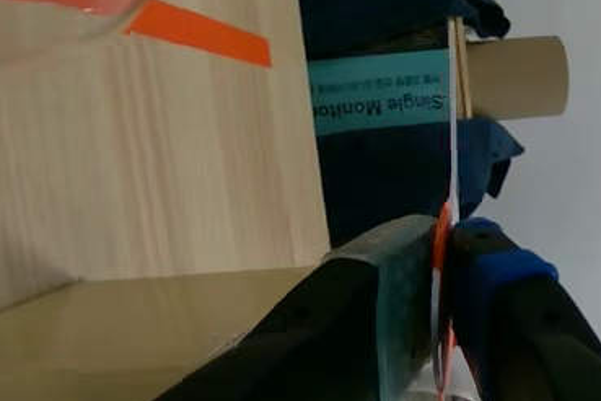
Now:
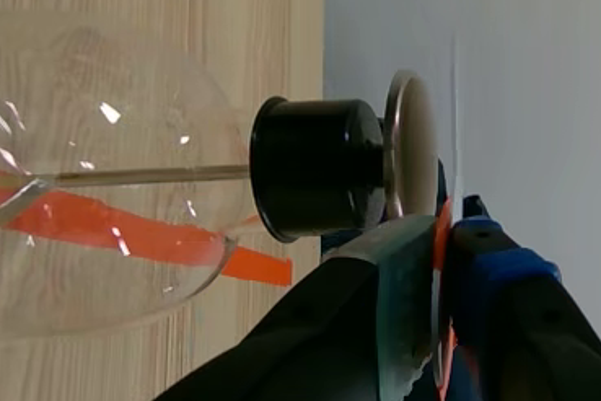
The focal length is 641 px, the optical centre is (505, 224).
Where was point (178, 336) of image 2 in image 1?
[149, 112]
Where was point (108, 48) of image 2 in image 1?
out of view
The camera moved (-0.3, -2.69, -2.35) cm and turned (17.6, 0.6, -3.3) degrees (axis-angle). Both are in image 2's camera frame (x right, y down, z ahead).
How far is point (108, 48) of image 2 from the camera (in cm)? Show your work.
Match in image 1: out of view, so can't triangulate
Estimated depth ≈ 27.6 cm
